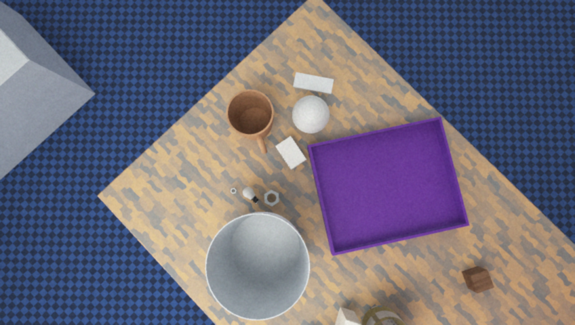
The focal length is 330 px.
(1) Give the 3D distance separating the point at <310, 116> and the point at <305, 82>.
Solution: 97mm.
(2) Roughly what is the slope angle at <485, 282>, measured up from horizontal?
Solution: 0°.
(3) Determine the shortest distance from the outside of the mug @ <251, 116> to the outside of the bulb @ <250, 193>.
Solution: 67mm.
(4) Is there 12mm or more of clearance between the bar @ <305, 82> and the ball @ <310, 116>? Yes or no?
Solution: Yes.
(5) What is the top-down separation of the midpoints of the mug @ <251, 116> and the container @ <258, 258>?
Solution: 228mm.
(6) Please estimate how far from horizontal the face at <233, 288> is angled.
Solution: 87°.
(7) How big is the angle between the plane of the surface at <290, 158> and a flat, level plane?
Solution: 0°.
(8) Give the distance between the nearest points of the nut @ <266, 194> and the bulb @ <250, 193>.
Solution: 9mm.
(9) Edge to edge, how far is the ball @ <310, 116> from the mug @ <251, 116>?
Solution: 33mm.
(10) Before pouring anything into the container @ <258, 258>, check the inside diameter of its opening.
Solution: 138mm.
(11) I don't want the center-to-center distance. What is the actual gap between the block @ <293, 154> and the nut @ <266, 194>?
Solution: 49mm.
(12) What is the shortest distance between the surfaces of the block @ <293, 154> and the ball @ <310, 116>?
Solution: 19mm.
